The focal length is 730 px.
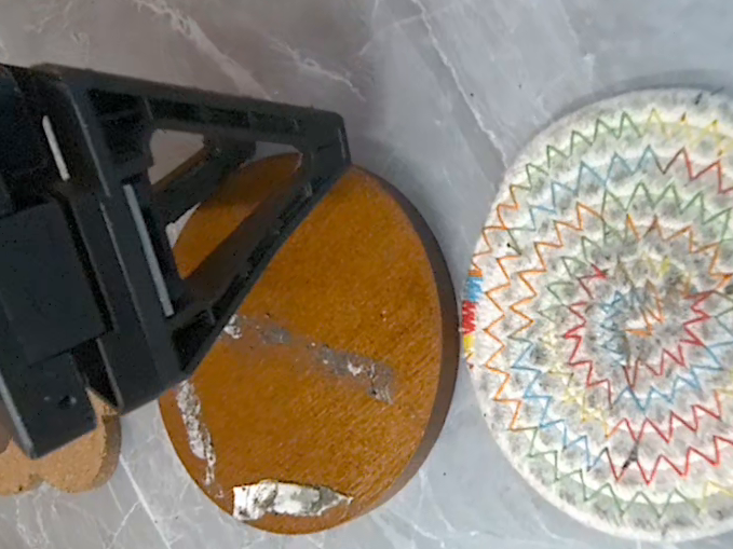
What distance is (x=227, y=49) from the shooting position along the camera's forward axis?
10.49 inches

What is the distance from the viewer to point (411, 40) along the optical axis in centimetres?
22.6

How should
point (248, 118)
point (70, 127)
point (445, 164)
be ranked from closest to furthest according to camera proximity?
point (70, 127) → point (248, 118) → point (445, 164)

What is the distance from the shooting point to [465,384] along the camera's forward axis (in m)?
0.21

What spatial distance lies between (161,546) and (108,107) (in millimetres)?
163

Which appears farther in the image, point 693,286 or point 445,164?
point 445,164

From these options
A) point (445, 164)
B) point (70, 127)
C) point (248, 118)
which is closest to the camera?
point (70, 127)

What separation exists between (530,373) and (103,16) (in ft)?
0.70

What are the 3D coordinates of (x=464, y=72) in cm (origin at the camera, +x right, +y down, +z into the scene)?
(3.0, -5.6, 21.5)

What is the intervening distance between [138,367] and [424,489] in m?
0.09

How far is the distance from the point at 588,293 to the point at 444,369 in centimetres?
4.6

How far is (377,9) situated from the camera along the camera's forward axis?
0.766ft

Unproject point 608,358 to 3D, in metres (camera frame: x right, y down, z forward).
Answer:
(0.063, 0.020, 0.178)

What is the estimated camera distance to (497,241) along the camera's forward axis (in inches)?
7.81

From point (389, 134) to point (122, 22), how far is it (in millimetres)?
127

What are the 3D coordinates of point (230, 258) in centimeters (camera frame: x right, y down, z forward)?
(-3.2, -0.4, 19.0)

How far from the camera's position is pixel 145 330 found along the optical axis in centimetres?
16.4

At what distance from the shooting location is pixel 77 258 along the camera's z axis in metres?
0.15

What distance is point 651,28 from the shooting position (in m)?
0.18

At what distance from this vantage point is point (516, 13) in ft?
0.68

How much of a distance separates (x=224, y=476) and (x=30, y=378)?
99 millimetres

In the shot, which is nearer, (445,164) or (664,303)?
(664,303)
